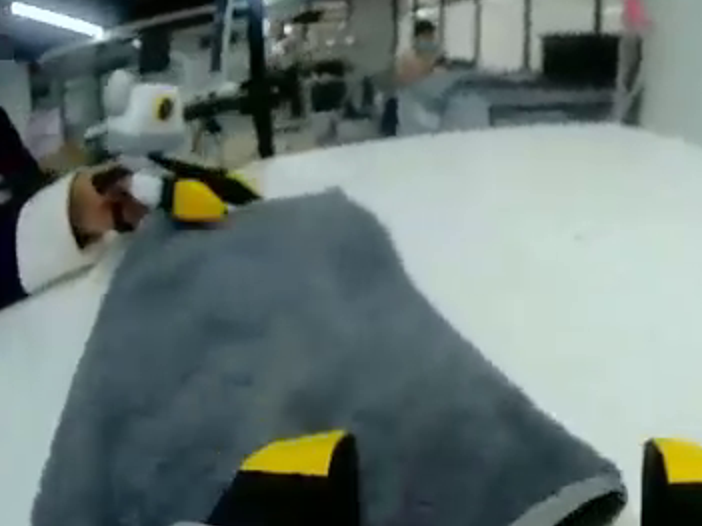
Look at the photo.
<question>Relative to the point at x=529, y=375, how far back does the point at x=547, y=253 sit (cm)?</question>
<answer>11 cm</answer>
<question>Would you say the point at x=569, y=107 or the point at x=631, y=279 is farther from the camera?</question>
<answer>the point at x=569, y=107</answer>
<question>Kindly provide the distance between the point at x=569, y=107 and the point at x=547, y=253. Answer in cm.</question>
<answer>231 cm</answer>
<question>Camera distance of the point at x=489, y=93 (cm)?</question>
<answer>197 cm</answer>
<question>Is the point at x=523, y=333 at less than 10 cm from the camera? Return a boolean.</question>
<answer>false</answer>
